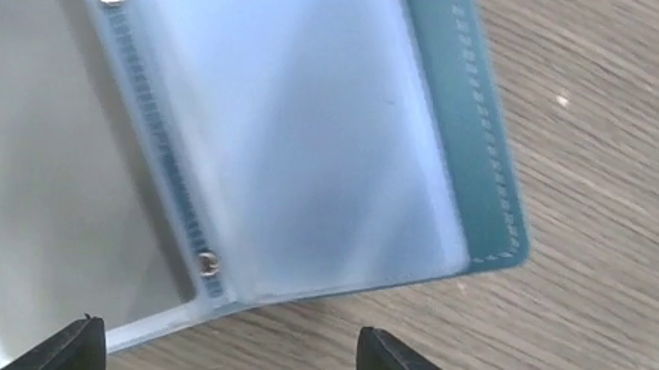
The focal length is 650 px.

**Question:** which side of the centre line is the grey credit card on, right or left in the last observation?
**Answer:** left

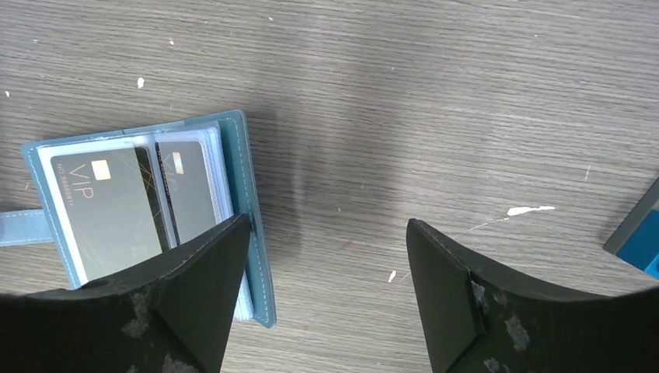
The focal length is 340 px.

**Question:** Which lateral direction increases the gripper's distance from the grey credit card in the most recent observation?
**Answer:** right

